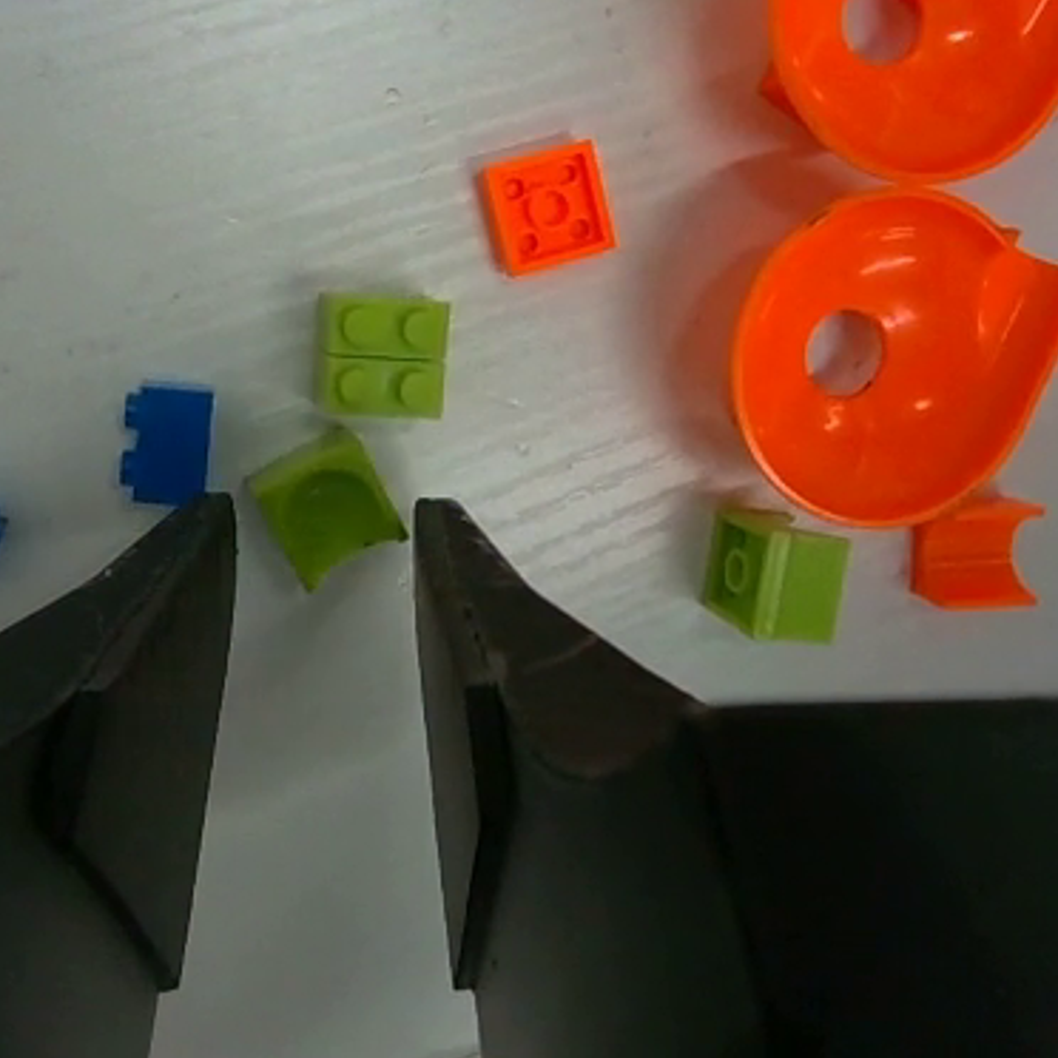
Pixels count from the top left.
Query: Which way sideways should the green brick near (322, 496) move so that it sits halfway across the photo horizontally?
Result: Right.
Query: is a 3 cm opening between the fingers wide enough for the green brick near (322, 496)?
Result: Yes.
